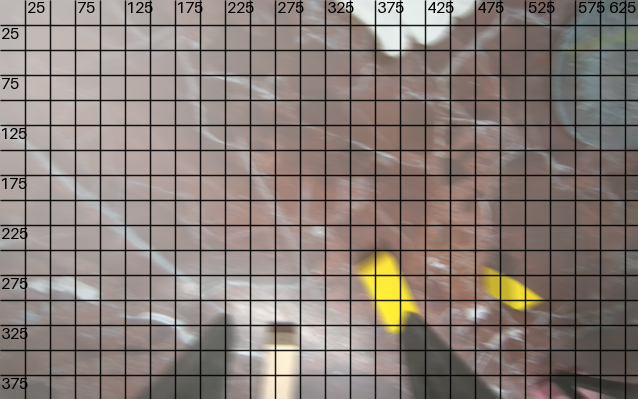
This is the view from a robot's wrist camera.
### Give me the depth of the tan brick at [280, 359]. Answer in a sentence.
The camera sees the tan brick at [280, 359] at a depth of 17.8 cm.

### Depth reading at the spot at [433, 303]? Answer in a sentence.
The estimated depth of the spot at [433, 303] from the camera is 20.8 cm.

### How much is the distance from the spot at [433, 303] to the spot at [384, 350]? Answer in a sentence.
Between the spot at [433, 303] and the spot at [384, 350], the distance is 6.1 cm.

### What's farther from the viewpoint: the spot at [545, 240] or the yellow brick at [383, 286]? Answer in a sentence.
Seen from the camera, of the spot at [545, 240] and the yellow brick at [383, 286] the further one is the spot at [545, 240].

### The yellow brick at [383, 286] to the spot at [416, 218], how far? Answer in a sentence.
The real-world distance between the yellow brick at [383, 286] and the spot at [416, 218] is approximately 6.3 cm.

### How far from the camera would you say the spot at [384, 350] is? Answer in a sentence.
From where the picture was taken, the spot at [384, 350] is about 20.6 cm away.

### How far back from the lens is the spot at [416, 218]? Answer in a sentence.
In camera coordinates, the spot at [416, 218] has a depth of 19.7 cm.

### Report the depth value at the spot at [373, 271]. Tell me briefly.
The depth of the spot at [373, 271] is 18.1 cm.

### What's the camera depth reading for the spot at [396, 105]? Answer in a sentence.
The spot at [396, 105] has a depth from the camera of 18.4 cm.

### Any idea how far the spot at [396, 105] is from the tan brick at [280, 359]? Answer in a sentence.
The spot at [396, 105] and the tan brick at [280, 359] sit about 21.4 cm from each other.

